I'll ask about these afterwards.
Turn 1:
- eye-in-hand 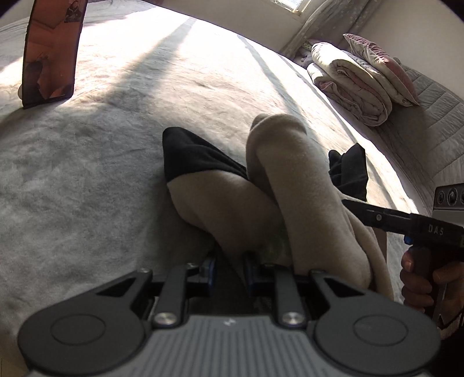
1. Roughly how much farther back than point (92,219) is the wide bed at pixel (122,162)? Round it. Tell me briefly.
About 4 cm further away.
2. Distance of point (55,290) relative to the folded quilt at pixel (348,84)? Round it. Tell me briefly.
Best guess: 134 cm.
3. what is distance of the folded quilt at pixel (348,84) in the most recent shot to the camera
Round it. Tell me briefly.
Roughly 93 cm from the viewpoint.
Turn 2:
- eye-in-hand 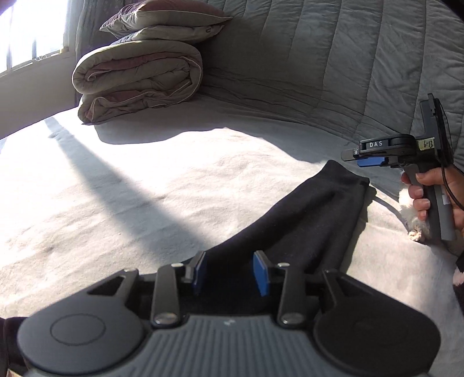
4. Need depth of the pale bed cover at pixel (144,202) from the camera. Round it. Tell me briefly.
About 28 cm from the camera.
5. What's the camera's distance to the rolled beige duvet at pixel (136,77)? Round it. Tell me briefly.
Roughly 63 cm.
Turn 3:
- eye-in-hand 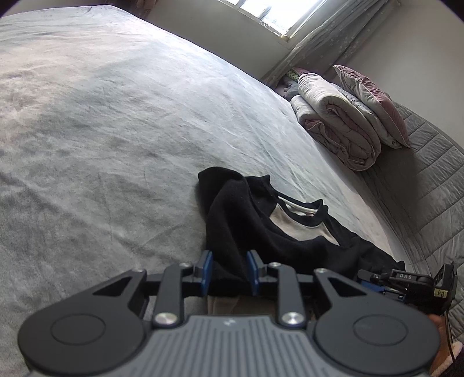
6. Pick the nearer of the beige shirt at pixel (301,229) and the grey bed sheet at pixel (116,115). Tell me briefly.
Going with the grey bed sheet.
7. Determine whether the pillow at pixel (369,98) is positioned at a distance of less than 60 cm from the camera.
No.
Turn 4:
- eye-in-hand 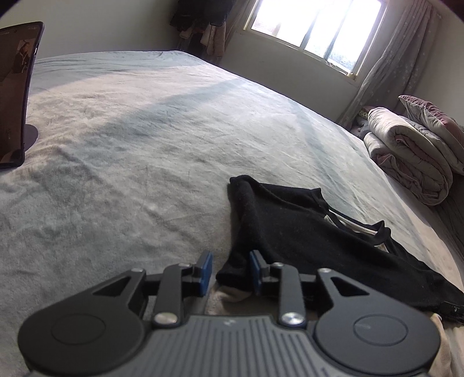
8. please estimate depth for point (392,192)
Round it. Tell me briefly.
Approximately 58 cm.
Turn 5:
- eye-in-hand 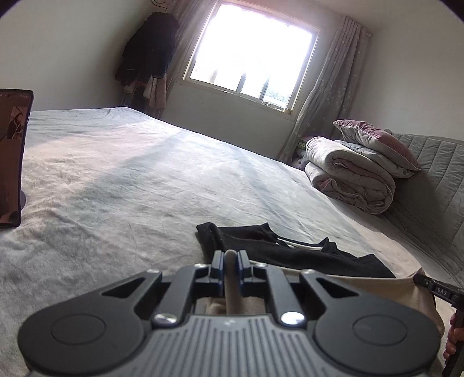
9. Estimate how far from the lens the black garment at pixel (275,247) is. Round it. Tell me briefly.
About 32 cm from the camera.
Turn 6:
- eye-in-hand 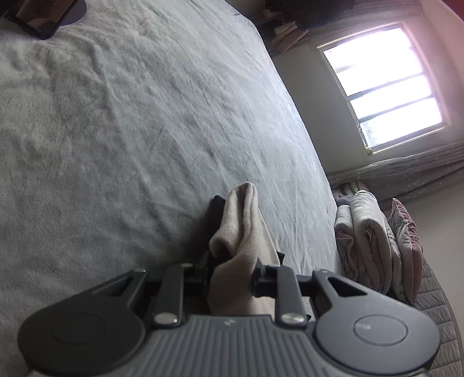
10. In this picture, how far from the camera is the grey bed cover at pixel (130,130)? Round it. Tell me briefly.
16 cm, roughly.
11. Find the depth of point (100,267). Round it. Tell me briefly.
11 cm from the camera.
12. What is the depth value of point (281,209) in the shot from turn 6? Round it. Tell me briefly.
Estimated at 41 cm.
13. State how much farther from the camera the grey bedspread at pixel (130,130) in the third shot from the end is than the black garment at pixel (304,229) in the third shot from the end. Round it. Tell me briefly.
Estimated 5 cm.
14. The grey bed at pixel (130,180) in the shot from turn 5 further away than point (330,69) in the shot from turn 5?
No.
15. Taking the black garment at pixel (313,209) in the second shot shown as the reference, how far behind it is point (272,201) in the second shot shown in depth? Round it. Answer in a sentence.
It's 4 cm farther away.
